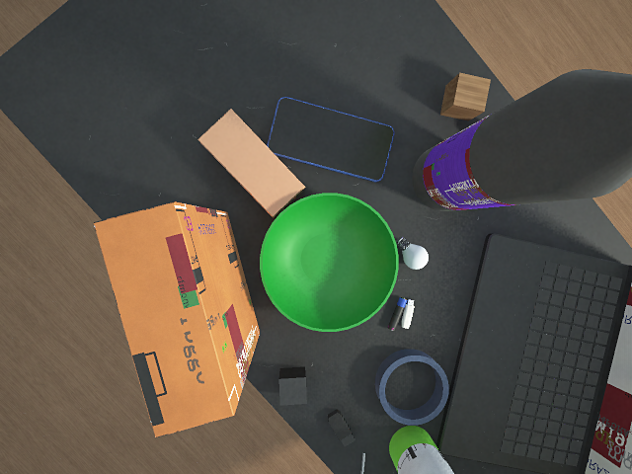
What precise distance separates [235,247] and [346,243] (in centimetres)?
14.2

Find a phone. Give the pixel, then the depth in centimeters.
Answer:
[330,139], 45.9 centimeters

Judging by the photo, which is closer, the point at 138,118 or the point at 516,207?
the point at 138,118

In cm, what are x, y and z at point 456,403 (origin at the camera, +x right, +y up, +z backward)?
(18.7, -22.1, -47.7)

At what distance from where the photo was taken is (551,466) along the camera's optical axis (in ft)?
1.60

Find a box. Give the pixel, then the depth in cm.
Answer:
[182,310], 25.9 cm

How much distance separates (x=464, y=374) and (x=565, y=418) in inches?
6.07

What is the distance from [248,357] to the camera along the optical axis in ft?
1.19

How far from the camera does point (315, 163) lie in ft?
1.50

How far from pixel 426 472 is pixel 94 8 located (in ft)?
2.21

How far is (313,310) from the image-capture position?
0.45 m

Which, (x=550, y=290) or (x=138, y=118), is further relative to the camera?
(x=550, y=290)

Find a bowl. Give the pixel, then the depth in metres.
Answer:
(329, 262), 0.468 metres

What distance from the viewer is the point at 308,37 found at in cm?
46.1

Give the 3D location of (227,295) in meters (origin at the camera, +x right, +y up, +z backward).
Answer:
(-0.084, -0.056, -0.342)

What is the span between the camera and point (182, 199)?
1.502 ft

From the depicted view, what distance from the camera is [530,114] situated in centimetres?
24.2

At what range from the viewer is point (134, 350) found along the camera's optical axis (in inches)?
10.14

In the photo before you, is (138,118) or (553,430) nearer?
(138,118)

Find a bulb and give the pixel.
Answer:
[413,254]

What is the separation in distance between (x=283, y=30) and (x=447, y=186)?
0.29 m
